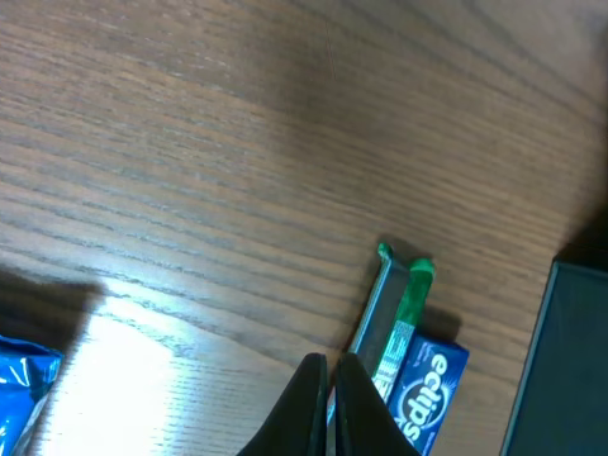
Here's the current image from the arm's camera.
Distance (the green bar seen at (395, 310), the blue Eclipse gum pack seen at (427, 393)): 5.4 cm.
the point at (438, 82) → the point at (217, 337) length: 19.0 cm.
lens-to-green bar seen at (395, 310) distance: 22.0 cm.
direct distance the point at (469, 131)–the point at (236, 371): 19.4 cm.
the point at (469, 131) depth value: 23.8 cm.
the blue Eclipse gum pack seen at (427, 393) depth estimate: 22.9 cm.
